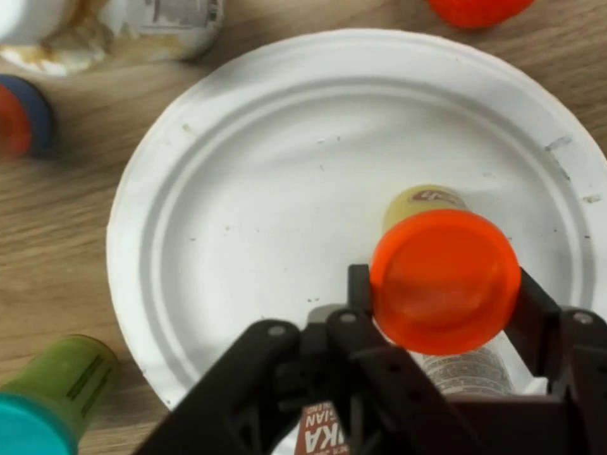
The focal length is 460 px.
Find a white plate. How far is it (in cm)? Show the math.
Location: (262, 177)
Edges: (106, 244), (605, 158)
Span in the image = √((605 - 106)² + (244 - 158)²) = 506 px
Actual span ≈ 19.9 cm
Depth = focal length × actual span / span in the image = 460 × 19.9 / 506 = 18.1 cm
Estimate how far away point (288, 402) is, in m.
0.12
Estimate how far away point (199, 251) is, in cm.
20.4
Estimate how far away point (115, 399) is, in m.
0.25
